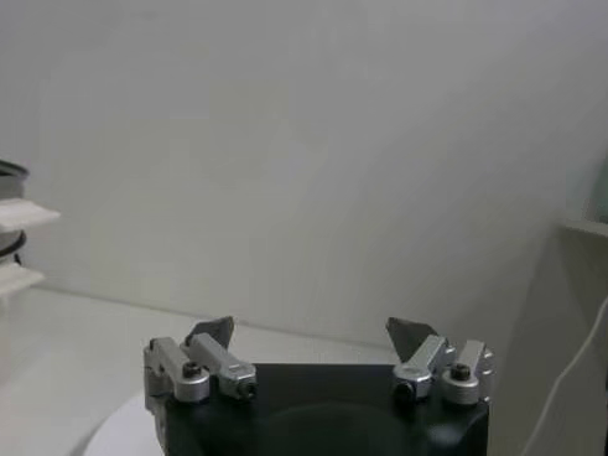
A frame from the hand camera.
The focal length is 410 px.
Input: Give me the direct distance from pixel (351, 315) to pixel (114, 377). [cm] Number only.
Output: 37.1
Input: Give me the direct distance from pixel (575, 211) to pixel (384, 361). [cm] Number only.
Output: 38.2
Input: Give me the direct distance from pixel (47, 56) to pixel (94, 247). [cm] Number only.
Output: 30.7
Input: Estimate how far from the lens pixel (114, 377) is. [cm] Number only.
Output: 45.8
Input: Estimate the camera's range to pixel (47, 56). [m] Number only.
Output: 0.630
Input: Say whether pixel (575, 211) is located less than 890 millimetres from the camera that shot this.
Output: Yep
